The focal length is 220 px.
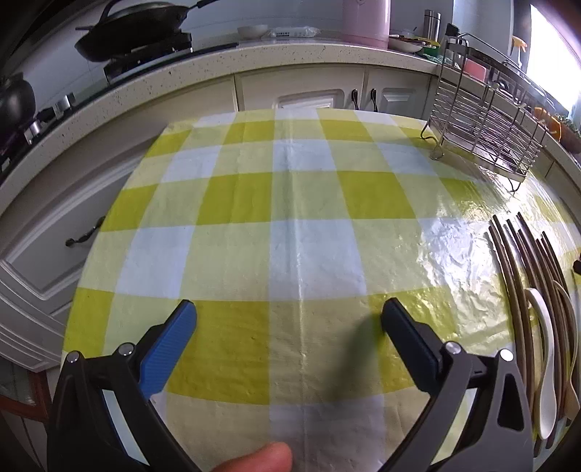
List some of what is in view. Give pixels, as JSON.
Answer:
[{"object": "black pan", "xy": [134, 32]}]

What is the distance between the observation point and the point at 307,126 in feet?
0.802

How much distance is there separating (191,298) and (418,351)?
0.122 meters

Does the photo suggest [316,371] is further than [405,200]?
No

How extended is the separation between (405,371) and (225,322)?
102mm

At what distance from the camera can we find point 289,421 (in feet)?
0.266

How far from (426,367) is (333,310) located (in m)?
0.062

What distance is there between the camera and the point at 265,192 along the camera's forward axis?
17.3cm

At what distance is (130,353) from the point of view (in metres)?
0.061

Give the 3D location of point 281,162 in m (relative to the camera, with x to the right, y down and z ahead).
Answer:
(-0.008, -0.071, 0.198)

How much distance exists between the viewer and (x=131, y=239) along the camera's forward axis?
0.149 meters

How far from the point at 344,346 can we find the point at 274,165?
0.518 feet

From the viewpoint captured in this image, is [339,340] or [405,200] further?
[405,200]

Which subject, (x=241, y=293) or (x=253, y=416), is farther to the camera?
(x=241, y=293)

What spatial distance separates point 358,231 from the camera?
149 millimetres

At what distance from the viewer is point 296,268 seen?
0.435 ft

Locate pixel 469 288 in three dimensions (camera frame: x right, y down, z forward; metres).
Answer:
(0.126, 0.035, 0.117)

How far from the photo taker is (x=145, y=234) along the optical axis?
152 mm
